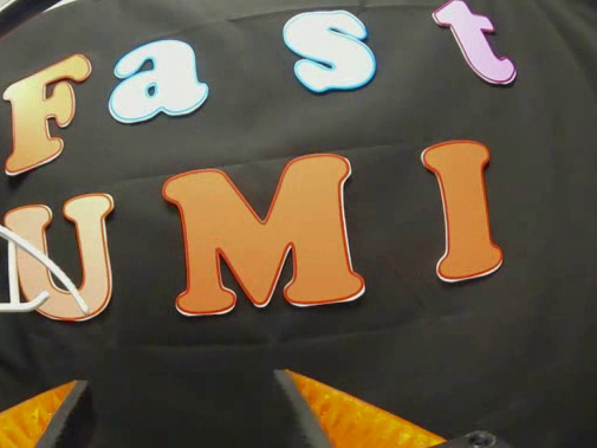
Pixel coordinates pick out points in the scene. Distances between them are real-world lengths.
How far apart, point to point, are the spot at pixel [45, 106] and the spot at pixel [122, 365]?
Roughly 774 millimeters.
depth from camera for the spot at pixel [88, 284]
Roughly 731 millimeters.
Give me the range from the camera to the spot at pixel [45, 106].
Roughly 783 millimeters.
How far into the scene is the spot at pixel [238, 356], counting from the camera?
Roughly 713 millimeters.
Measure how far the spot at pixel [127, 97] and the spot at pixel [88, 284] are from each other.
Roughly 511 millimeters.
Estimate the distance from the camera to the spot at pixel [343, 356].
Roughly 712 millimeters.
From where this photo was taken, how far away is the spot at pixel [304, 137]?
Roughly 760 millimeters.
